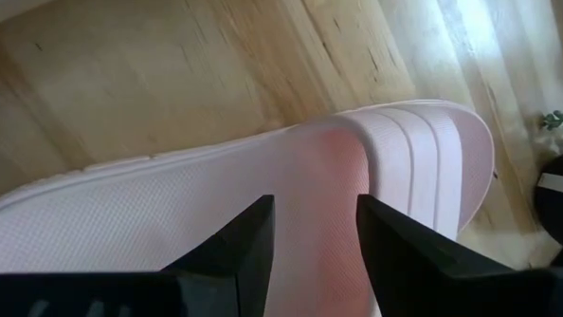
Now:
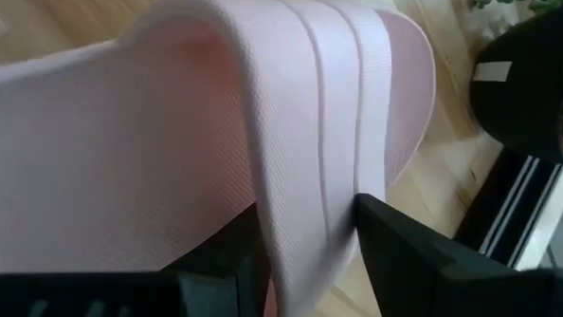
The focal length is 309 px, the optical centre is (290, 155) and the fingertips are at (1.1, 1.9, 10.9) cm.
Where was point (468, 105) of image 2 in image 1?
[532, 208]
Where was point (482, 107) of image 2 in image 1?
[545, 211]
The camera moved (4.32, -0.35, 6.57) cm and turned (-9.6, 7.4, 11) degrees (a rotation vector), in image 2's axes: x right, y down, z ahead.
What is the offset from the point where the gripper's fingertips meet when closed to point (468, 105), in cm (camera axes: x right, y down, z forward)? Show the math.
In image 1: (532, 208)
Lens distortion: small
With the camera's turn undone = (532, 208) rotated by (9.6, -7.4, -11) degrees = (473, 114)
Parallax in y = 114 − 105 = 9 px, too small to triangulate
Depth ≈ 23.9 cm
Right of the camera = (x − centre x) × depth ÷ focal length = (468 − 290) × 23.9 ÷ 309 = 13.8 cm
Down from the camera = (y − centre y) × depth ÷ focal length = (105 − 155) × 23.9 ÷ 309 = -3.9 cm
From the fingertips = (right, down, depth) − fingertips = (13.8, -3.9, 23.9) − (1.1, 1.9, 10.9) = (12.7, -5.8, 13.0) cm
If I closed now, would that point be between the fingertips? no
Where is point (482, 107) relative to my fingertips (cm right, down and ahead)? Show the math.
In image 1: (545, 211)
Lens distortion: small
With the camera's turn undone = (545, 211) rotated by (9.6, -7.4, -11) degrees = (484, 115)
Parallax in y = 115 − 107 = 8 px, too small to triangulate
Depth ≈ 22.3 cm
Right of the camera = (x − centre x) × depth ÷ focal length = (482 − 290) × 22.3 ÷ 309 = 13.9 cm
Down from the camera = (y − centre y) × depth ÷ focal length = (107 − 155) × 22.3 ÷ 309 = -3.5 cm
From the fingertips = (right, down, depth) − fingertips = (13.9, -3.5, 22.3) − (1.1, 1.9, 10.9) = (12.8, -5.4, 11.4) cm
If I closed now, would that point be between the fingertips? no
